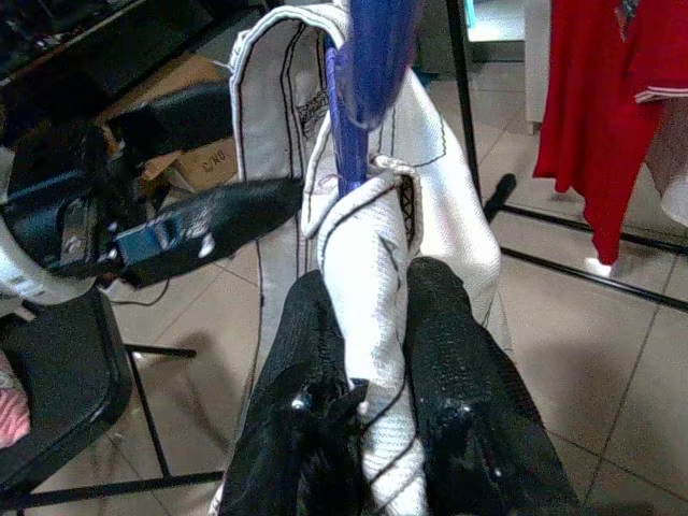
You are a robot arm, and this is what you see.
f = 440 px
[INFO] the point at (392,301) compared to the point at (165,237), nearer: the point at (392,301)
[INFO] the point at (305,352) camera depth: 6.1 cm
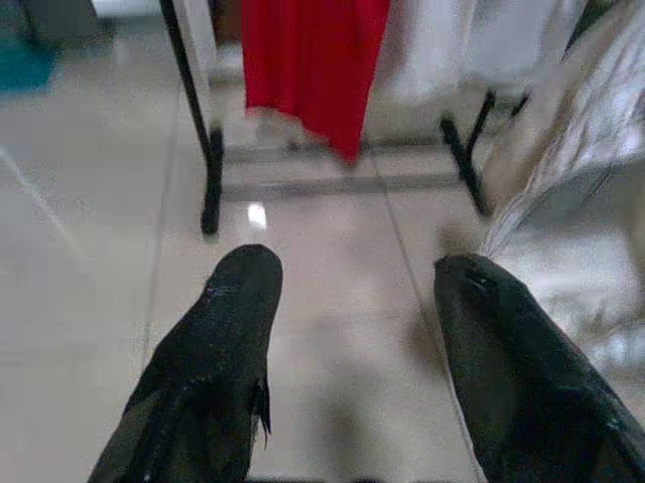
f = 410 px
[INFO] the point at (153,220) compared to the point at (320,327), nearer: the point at (320,327)
[INFO] the point at (530,63) camera depth: 78.1 cm
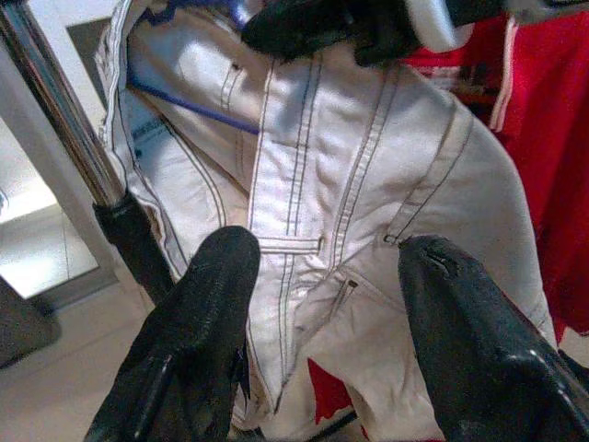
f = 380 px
[INFO] the point at (574,307) compared to the point at (342,293), nearer: the point at (342,293)
[INFO] the point at (376,176) camera depth: 24.8 cm
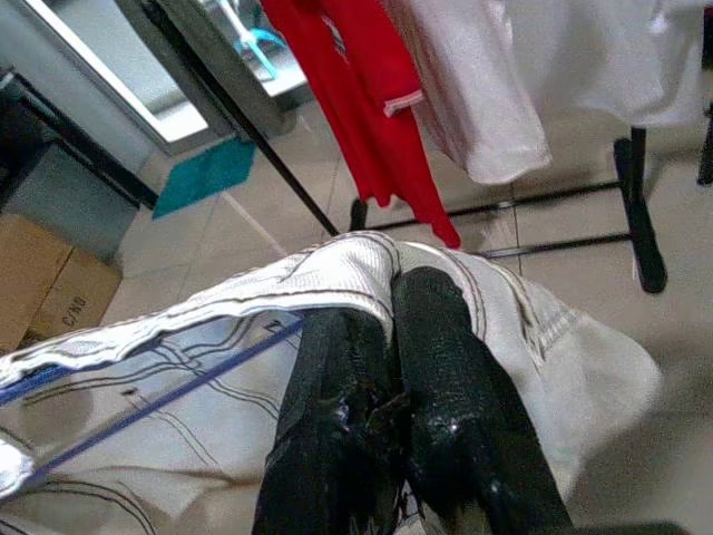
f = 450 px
[INFO] the point at (343,359) compared to the point at (679,64), nearer: the point at (343,359)
[INFO] the point at (392,115) camera depth: 64.6 cm
